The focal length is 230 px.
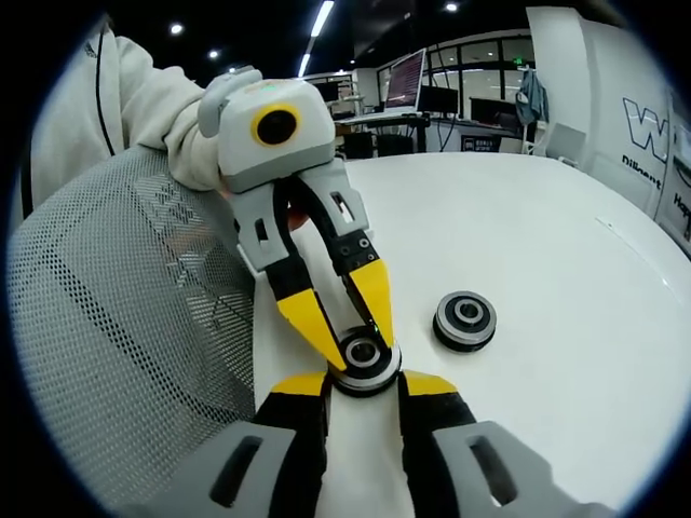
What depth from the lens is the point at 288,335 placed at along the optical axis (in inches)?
6.18

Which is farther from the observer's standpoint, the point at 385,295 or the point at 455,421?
the point at 385,295

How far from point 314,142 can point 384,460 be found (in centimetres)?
18.3

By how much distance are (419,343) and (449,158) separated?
0.55 metres

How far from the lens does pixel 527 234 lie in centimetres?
22.3

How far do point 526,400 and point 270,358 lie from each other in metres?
0.17

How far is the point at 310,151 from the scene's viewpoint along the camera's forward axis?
5.04 inches

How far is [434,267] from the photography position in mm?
197

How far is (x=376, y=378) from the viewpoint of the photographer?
0.11 metres

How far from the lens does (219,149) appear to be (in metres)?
0.10

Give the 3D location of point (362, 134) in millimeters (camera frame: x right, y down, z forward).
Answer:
(106, -2094, 3240)

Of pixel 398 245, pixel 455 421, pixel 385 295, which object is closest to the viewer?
pixel 455 421

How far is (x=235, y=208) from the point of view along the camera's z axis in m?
0.13

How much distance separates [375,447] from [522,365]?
105mm

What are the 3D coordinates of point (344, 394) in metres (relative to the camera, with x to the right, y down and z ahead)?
(-0.006, 0.075, 0.117)

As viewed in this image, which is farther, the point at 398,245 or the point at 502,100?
the point at 502,100

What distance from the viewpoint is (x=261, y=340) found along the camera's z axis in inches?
6.05

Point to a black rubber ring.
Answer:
[364, 359]
